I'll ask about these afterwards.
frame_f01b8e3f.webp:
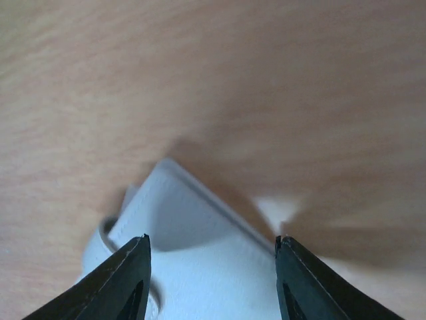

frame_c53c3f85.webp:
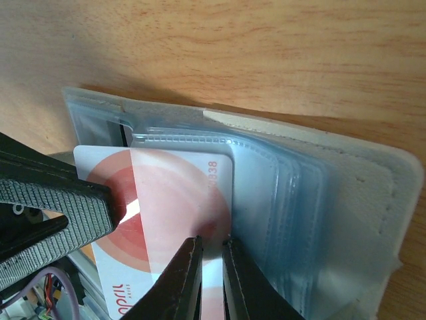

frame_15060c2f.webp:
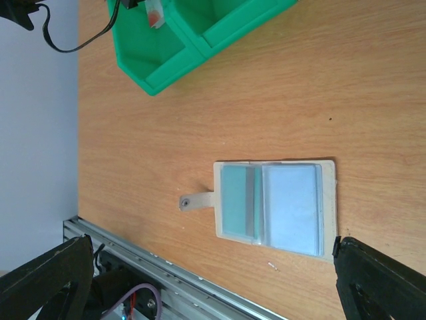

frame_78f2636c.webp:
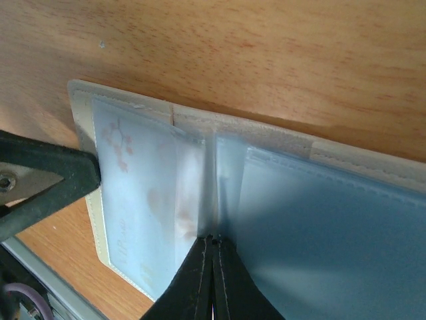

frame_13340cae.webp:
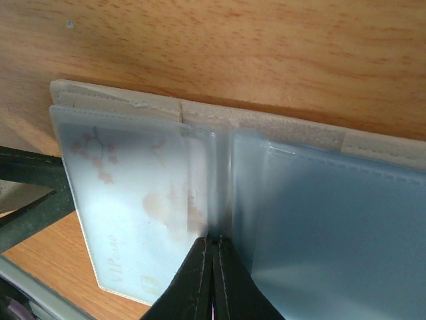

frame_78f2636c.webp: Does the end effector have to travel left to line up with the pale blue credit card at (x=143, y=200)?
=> Yep
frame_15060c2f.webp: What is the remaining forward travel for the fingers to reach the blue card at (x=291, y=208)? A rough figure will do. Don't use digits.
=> Six inches
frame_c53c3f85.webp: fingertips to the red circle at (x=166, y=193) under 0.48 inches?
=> Nope
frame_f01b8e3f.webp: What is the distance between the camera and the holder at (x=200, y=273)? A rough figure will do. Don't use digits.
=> Four inches
